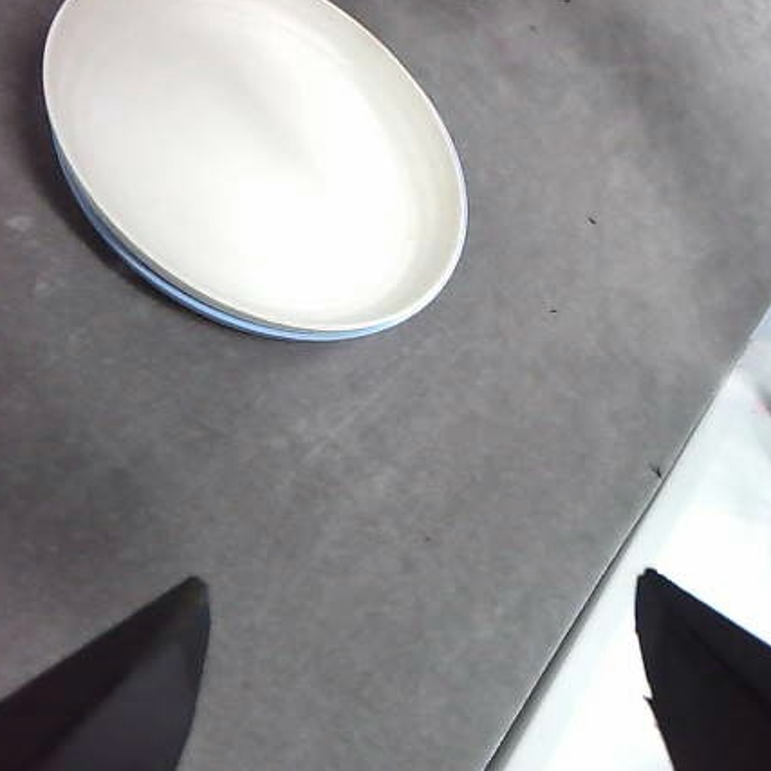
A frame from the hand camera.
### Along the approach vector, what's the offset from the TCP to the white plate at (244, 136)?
32.3 centimeters more.

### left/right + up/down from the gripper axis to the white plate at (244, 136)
Move 9.1 centimeters to the left and 5.1 centimeters up.

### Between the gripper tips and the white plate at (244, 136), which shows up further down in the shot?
In the shot, the gripper tips appear further down.

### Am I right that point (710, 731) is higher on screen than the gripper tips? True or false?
False.

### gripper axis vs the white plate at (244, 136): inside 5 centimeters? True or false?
false

